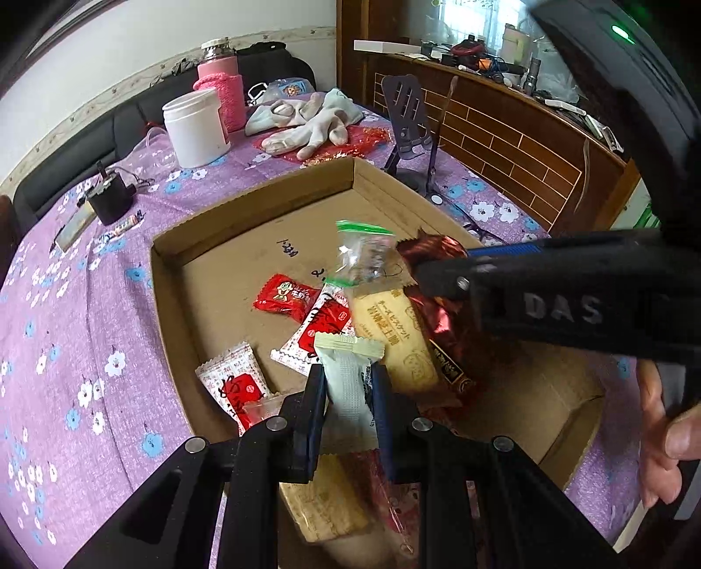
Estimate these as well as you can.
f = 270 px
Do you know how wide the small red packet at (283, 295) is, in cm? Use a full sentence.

The estimated width of the small red packet at (283, 295) is 2.4 cm.

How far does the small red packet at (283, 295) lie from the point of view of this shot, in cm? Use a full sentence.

The camera is separated from the small red packet at (283, 295) by 17.2 cm.

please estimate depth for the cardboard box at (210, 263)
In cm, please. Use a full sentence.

Looking through the camera, the cardboard box at (210, 263) is about 20.5 cm away.

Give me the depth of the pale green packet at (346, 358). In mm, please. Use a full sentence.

The range from the camera to the pale green packet at (346, 358) is 118 mm.

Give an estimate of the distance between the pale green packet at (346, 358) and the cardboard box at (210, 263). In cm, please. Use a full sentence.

The straight-line distance between the pale green packet at (346, 358) and the cardboard box at (210, 263) is 15.5 cm.

